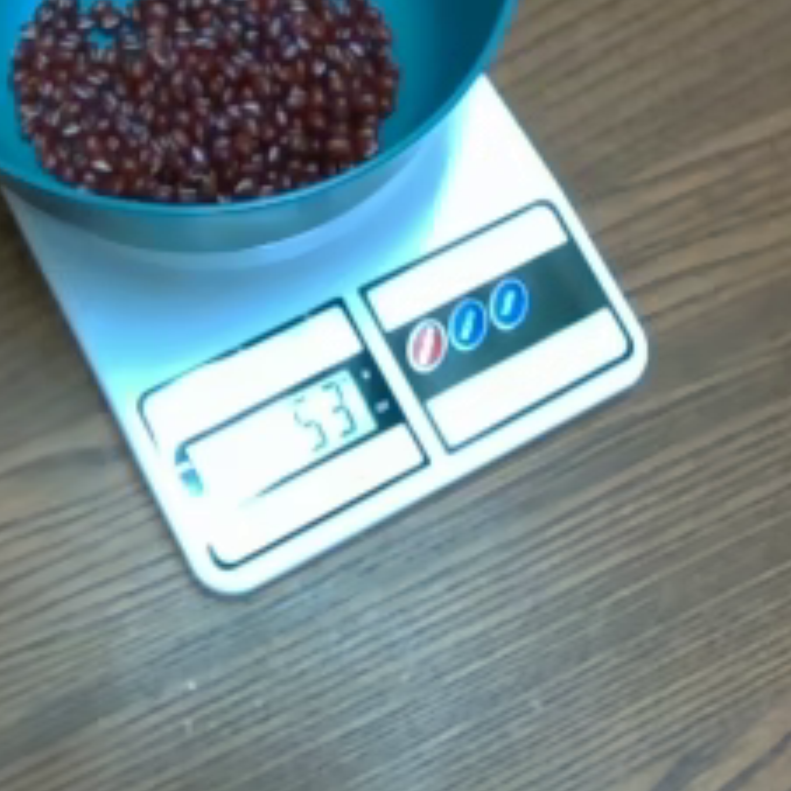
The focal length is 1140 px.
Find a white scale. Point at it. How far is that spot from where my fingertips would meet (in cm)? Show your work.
Where the fingertips would meet: at (315, 748), depth ~ 9.5 cm
White scale: at (341, 362), depth ~ 33.3 cm
Ahead = object depth - fingertip depth = 33.3 - 9.5 = 23.8 cm
Right of the fingertips ~ 0.5 cm
Down from the fingertips ~ -2.9 cm
Straight-line distance = sqrt(ahead**2 + right**2 + down**2) = sqrt(23.8**2 + 0.5**2 + (-2.9)**2) = 24.0 cm
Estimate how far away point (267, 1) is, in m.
0.34
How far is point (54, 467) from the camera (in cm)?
33.8
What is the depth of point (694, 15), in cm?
40.6
